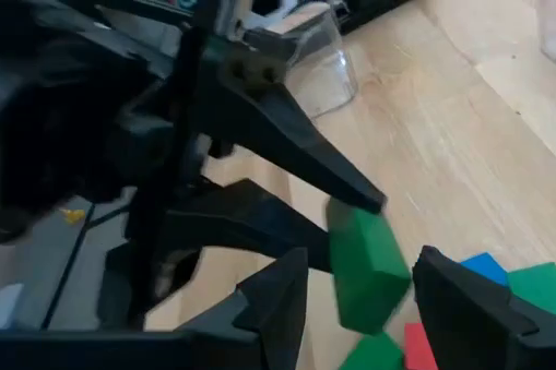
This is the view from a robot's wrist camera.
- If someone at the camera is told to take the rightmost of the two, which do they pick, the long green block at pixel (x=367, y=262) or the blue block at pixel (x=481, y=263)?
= the blue block
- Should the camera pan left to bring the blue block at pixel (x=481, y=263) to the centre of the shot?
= no
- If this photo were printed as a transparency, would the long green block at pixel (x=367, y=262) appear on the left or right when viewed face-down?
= left
